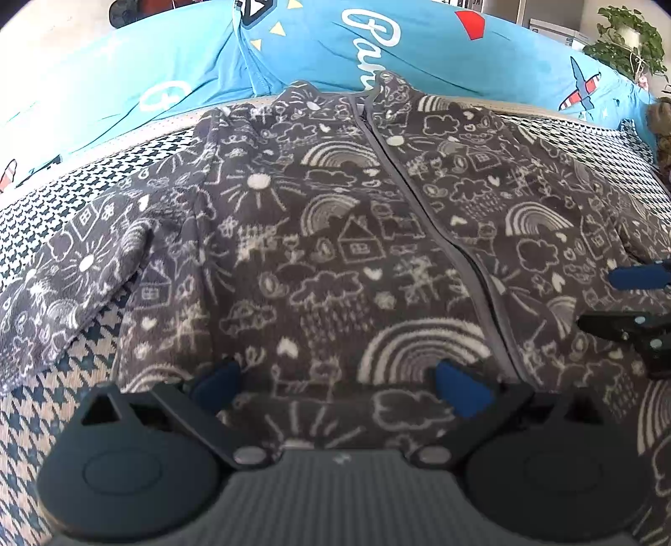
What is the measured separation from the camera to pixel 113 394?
70mm

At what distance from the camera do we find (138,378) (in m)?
0.126

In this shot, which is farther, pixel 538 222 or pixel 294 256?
pixel 538 222

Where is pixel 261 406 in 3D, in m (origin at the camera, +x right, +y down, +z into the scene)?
(-0.037, 0.053, 0.131)

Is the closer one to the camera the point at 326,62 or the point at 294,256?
the point at 294,256

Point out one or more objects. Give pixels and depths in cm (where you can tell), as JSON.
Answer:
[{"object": "potted plant", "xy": [629, 38]}, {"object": "turquoise printed bedding", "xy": [293, 45], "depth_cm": 31.6}, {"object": "zip", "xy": [424, 201], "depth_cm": 22.3}, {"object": "grey doodle-print fleece jacket", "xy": [357, 251], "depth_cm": 19.2}, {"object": "houndstooth cover", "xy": [50, 201]}]

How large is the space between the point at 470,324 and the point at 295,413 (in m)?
0.098

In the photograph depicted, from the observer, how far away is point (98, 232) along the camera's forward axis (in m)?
0.195

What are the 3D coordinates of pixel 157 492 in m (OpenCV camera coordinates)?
(-0.035, 0.039, 0.043)

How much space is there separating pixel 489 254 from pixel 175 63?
430 mm

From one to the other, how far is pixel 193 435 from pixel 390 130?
30.6 cm

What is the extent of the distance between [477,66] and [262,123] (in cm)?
37.0

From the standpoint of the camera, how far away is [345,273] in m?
0.181

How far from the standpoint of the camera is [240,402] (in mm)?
132

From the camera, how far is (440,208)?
22.0cm

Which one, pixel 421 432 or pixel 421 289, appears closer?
pixel 421 432

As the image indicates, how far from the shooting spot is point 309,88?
0.300 metres

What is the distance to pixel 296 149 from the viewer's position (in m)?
0.254
